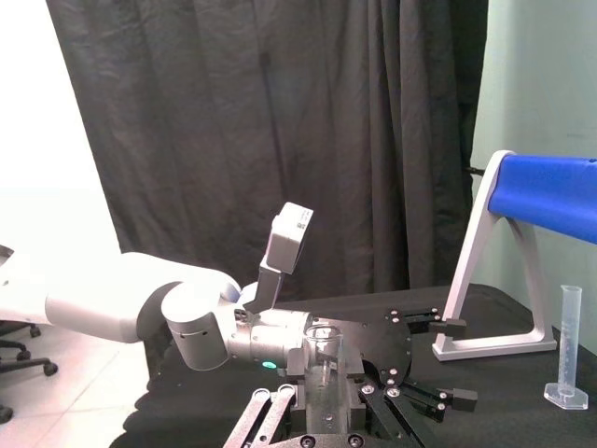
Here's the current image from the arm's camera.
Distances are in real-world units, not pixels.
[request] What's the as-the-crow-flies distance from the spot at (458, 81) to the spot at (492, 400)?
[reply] 83.7cm
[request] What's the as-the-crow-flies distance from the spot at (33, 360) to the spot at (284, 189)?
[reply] 161.8cm
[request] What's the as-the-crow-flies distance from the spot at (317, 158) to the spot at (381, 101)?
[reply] 28.3cm
